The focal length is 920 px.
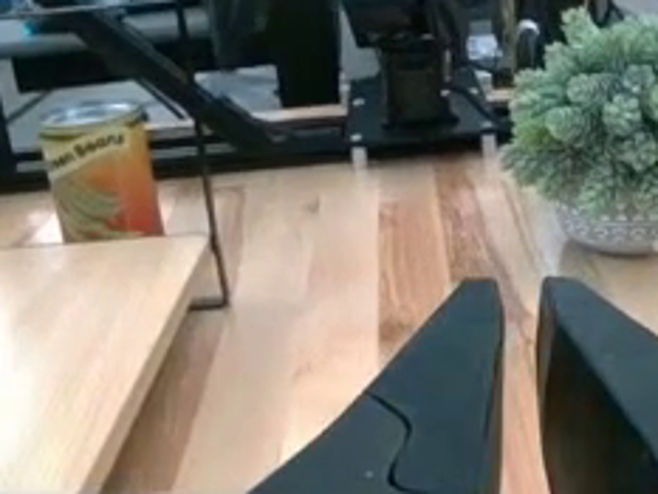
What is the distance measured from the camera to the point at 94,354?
17.24 inches

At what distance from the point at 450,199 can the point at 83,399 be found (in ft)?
1.078

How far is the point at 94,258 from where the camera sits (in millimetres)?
532

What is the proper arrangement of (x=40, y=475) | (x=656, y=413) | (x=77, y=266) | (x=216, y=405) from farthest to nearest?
(x=77, y=266) > (x=216, y=405) > (x=40, y=475) > (x=656, y=413)

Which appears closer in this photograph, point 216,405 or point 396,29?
point 216,405

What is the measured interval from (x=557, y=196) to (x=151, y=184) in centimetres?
26.1

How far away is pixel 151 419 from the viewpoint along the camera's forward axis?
0.448 m

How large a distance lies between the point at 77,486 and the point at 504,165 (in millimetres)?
295

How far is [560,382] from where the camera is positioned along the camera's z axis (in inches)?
3.66

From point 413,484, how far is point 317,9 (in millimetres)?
1035

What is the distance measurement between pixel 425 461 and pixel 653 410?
0.020 m

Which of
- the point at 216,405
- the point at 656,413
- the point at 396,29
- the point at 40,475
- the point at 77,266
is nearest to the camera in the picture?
the point at 656,413

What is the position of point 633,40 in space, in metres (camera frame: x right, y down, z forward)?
(0.167, -0.113, 0.485)

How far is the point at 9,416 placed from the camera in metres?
0.404

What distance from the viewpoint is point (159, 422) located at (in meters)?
0.444

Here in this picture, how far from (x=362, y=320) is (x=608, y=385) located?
0.431 m

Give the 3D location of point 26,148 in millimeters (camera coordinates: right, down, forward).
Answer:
(-250, -84, 799)

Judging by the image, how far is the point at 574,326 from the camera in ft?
0.297

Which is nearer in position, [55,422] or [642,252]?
[55,422]

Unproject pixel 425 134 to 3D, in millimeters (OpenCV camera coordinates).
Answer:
(80, -93, 752)

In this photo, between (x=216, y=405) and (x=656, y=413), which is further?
(x=216, y=405)

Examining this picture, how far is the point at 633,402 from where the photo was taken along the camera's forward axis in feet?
0.241

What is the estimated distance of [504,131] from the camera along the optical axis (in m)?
0.755
